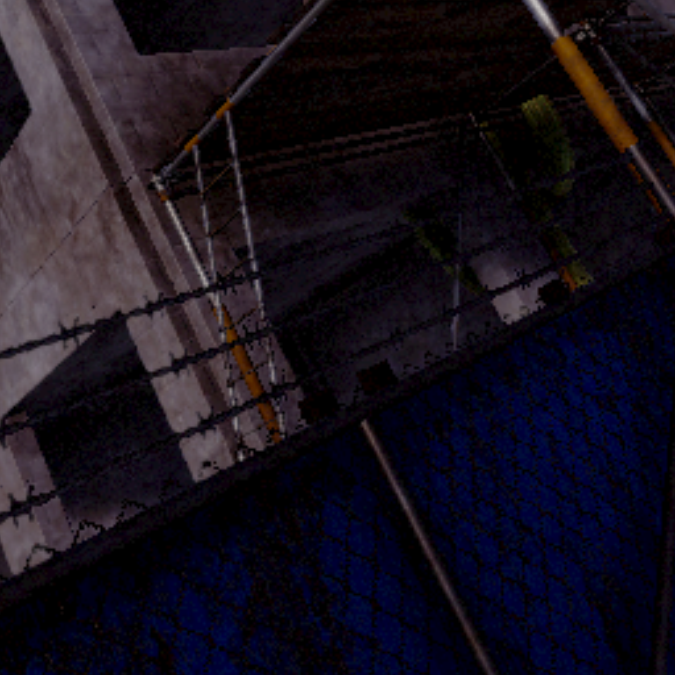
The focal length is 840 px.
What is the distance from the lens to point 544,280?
8626mm

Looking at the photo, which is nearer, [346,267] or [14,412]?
[14,412]

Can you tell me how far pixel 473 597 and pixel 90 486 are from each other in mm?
12223

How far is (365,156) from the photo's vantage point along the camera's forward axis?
7.31 meters

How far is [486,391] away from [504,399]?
68 mm

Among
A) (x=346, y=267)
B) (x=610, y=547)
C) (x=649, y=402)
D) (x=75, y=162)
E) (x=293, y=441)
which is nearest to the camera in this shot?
(x=293, y=441)

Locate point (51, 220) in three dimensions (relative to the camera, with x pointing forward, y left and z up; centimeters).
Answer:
(671, 238, 99)

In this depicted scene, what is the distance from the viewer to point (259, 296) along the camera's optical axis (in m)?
4.74

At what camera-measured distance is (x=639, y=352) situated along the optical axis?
291 cm

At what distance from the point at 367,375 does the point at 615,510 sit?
827 millimetres

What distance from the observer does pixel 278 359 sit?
6.21 meters

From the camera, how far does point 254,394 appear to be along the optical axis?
569cm

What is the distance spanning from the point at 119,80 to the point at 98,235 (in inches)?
48.4

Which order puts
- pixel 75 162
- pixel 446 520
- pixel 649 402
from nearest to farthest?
pixel 446 520 < pixel 649 402 < pixel 75 162

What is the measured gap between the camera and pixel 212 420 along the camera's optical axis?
1.75 m

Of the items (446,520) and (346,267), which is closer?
(446,520)

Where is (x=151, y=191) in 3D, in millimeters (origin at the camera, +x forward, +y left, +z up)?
(6035, 1387, 1100)

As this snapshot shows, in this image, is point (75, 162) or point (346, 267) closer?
point (75, 162)

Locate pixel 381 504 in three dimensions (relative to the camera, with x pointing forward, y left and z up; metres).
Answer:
(2.01, -0.08, -0.35)

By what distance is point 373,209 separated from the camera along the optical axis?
7470mm

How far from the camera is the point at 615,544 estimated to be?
96.8 inches

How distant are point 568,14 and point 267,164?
2808 millimetres

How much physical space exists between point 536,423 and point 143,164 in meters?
4.40
